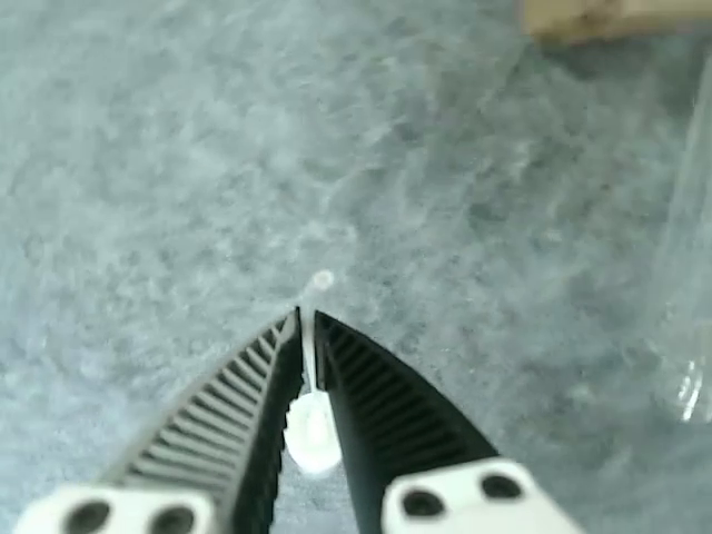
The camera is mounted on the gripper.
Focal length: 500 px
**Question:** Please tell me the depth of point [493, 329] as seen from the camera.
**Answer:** 17.5 centimetres

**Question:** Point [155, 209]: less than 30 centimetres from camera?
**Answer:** yes

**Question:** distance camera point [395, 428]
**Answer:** 9.3 centimetres

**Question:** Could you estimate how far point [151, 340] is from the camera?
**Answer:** 17.7 centimetres

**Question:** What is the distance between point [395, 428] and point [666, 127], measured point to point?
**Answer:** 12.1 centimetres

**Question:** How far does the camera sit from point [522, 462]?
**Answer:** 19.8 centimetres

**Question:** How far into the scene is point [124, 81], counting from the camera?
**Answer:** 14.2 centimetres

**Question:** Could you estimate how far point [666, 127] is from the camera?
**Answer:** 14.7 centimetres

